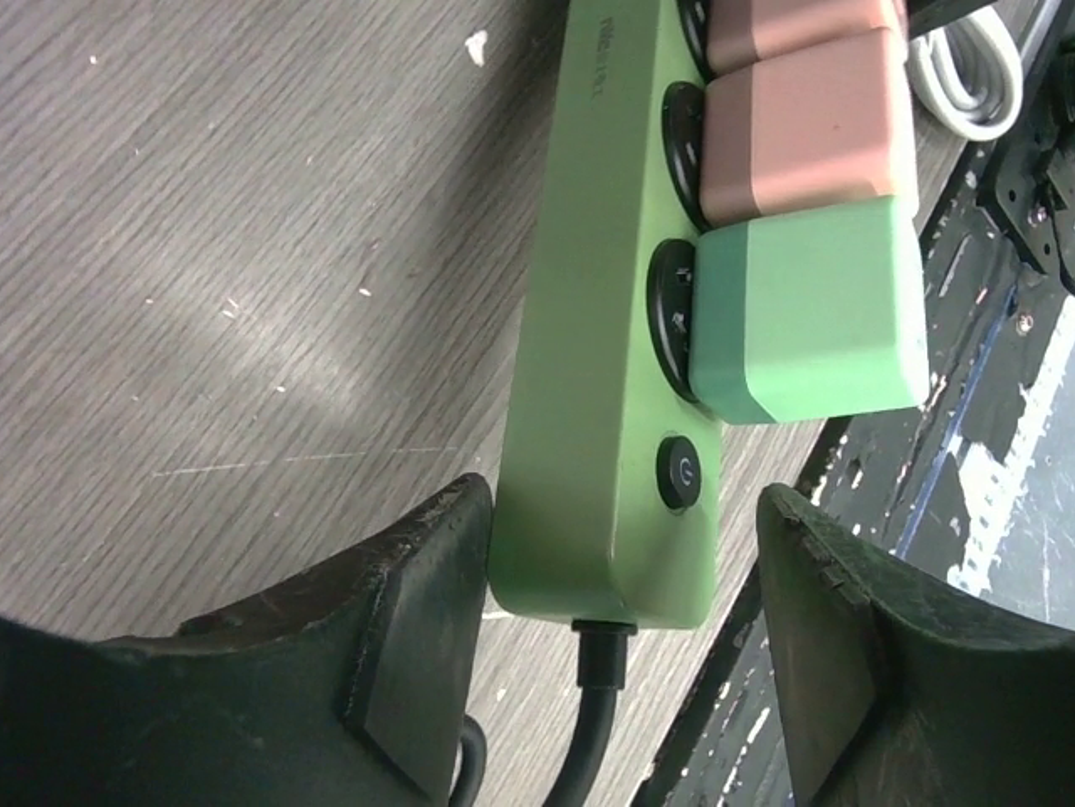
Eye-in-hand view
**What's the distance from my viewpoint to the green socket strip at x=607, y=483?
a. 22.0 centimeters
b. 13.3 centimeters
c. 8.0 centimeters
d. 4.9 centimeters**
b

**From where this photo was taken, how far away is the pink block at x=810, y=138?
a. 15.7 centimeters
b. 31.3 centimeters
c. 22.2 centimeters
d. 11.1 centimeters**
a

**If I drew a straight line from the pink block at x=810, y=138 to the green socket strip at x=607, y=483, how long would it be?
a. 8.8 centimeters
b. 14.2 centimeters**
a

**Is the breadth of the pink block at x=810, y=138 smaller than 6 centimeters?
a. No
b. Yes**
b

